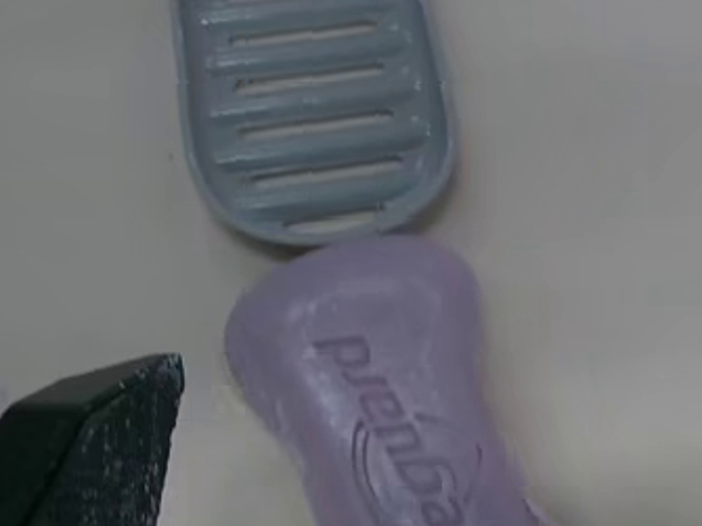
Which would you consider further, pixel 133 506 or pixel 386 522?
pixel 386 522

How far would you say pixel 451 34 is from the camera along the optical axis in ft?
0.632

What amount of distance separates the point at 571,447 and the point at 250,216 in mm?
78

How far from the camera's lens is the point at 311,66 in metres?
0.185

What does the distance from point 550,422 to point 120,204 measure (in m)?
0.101

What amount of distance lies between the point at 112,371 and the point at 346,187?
0.282 feet

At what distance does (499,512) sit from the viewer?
0.396ft

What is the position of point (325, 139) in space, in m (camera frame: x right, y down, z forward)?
(-0.005, -0.026, 0.177)

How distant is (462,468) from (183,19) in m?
0.123

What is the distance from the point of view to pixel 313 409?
130mm

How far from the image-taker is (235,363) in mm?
143

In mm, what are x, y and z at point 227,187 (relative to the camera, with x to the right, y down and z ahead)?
(-26, -15, 173)

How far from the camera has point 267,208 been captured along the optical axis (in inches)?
6.71

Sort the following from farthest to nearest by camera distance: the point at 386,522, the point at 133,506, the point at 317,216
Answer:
the point at 317,216
the point at 386,522
the point at 133,506

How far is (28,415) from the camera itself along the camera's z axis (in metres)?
0.075

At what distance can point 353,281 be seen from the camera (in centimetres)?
14.2

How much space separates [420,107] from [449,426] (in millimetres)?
80

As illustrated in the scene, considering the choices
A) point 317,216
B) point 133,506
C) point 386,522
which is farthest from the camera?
point 317,216

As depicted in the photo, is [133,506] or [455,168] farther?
[455,168]

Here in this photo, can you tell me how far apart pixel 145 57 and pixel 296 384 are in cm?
9.8

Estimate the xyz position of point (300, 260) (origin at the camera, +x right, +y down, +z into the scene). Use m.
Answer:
(-0.009, 0.000, 0.149)

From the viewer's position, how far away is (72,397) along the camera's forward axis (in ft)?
0.263
